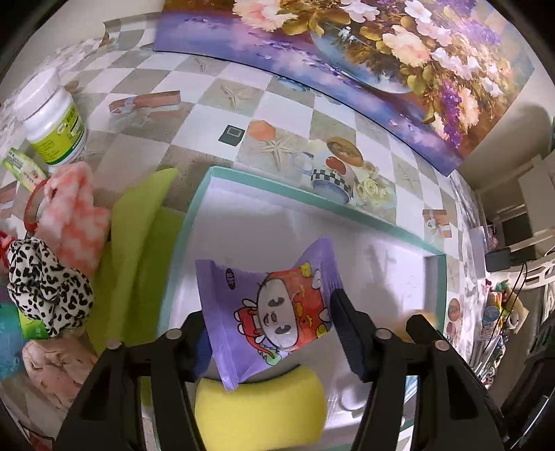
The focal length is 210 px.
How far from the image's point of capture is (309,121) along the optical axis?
226 millimetres

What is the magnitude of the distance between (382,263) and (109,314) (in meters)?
0.25

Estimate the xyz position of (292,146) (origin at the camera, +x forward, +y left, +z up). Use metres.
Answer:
(0.207, -0.017, 0.095)

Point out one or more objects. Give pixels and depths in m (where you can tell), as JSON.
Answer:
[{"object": "purple snack packet", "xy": [274, 312], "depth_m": 0.097}, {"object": "yellow sponge", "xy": [260, 409], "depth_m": 0.107}, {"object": "green label", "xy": [60, 137]}, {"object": "green cloth", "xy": [138, 243], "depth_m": 0.118}]

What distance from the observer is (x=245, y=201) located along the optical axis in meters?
0.17

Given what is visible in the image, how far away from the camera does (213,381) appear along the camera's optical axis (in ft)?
0.40

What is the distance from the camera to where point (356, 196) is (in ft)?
0.71

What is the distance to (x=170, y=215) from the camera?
0.500 feet

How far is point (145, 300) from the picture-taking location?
0.13 meters

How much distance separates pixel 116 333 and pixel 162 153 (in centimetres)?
15.4

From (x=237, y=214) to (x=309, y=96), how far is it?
0.671 ft

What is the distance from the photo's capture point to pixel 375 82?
22.0 cm

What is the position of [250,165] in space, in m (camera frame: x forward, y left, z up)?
(0.187, 0.024, 0.067)

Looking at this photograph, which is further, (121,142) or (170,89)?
(170,89)

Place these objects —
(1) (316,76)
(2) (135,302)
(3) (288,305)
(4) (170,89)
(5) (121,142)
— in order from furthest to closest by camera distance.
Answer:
(1) (316,76)
(4) (170,89)
(5) (121,142)
(2) (135,302)
(3) (288,305)

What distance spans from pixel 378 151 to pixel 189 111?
0.803ft

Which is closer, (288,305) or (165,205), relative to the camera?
(288,305)

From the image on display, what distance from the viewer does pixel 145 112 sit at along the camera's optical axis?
0.17 m
